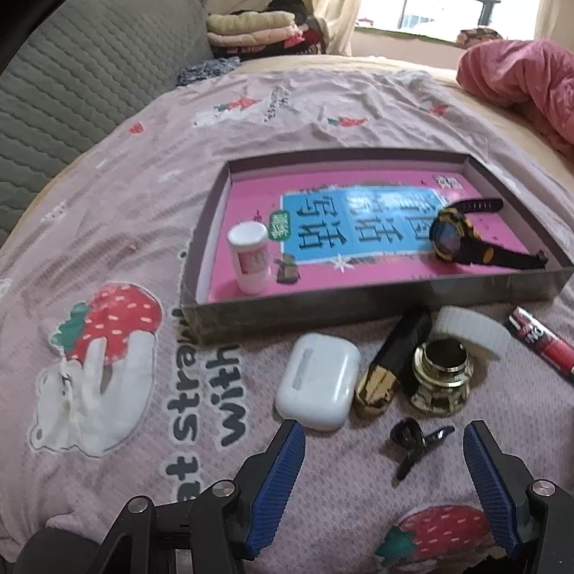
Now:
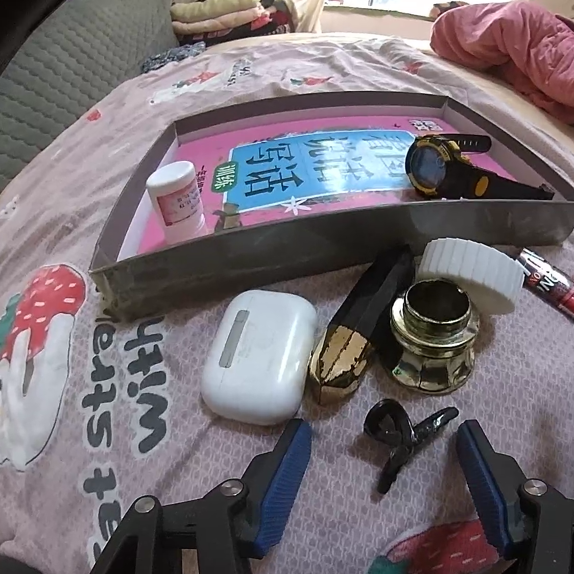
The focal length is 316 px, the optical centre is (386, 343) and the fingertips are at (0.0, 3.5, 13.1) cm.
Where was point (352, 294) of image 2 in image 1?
[387, 343]
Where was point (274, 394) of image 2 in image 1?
[331, 410]
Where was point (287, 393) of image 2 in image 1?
[340, 409]
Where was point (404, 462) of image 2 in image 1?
[415, 461]
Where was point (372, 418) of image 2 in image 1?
[396, 429]
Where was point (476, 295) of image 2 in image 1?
[473, 349]
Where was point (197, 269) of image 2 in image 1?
[270, 314]
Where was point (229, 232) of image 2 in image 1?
[299, 291]
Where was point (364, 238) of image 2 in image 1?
[395, 300]
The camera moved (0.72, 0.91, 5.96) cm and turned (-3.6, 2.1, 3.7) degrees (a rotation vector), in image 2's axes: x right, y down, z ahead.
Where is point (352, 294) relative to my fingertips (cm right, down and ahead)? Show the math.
In image 1: (387, 343)
Lens distortion: small
Without the rotation = (387, 343) rotated by (3.6, -2.1, -3.7) degrees = (375, 323)
Shift in y = 323 − 294 = 29 px
Pixels from centre = 323 − 343 = -20 px
Depth = (focal length × move down − pixels from centre × move ahead) ÷ shift = (316 × 0.91 − (-20) × 5.96) ÷ 29 = (287.56 − (-119.2)) ÷ 29 = 406.76 ÷ 29 = 14.0 cm
Right of the camera = (x − centre x) × depth ÷ focal length = (352 − 386) × 14.0 ÷ 316 = -1.5 cm
Down from the camera = (y − centre y) × depth ÷ focal length = (294 − 343) × 14.0 ÷ 316 = -2.2 cm
From the fingertips = (right, down, depth) − fingertips = (-1.5, -2.2, 14.0) − (0.0, 3.5, 13.1) = (-1.5, -5.7, 0.9) cm
Would closing now pinch that exact spot? no
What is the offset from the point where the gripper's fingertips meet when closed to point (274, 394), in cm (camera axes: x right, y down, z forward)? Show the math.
In image 1: (331, 410)
Lens distortion: too large to triangulate
Depth by eye ≈ 11.1 cm
Right of the camera ≈ -4.2 cm
Down from the camera ≈ 1.9 cm
From the fingertips = (right, down, depth) − fingertips = (-4.2, 1.9, 11.1) − (0.0, 3.5, 13.1) = (-4.2, -1.6, -2.0) cm
Would closing now pinch that exact spot? no
